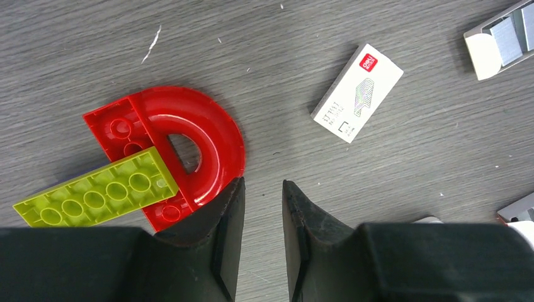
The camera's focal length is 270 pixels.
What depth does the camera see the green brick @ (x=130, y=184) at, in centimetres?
About 16.1 cm.
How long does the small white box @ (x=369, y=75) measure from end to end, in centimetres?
5.3 cm or so.
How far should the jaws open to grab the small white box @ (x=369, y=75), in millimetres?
31 mm
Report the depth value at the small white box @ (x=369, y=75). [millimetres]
Somewhere near 161 mm.
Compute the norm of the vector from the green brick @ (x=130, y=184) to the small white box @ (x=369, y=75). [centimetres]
I'd say 15.6 cm.
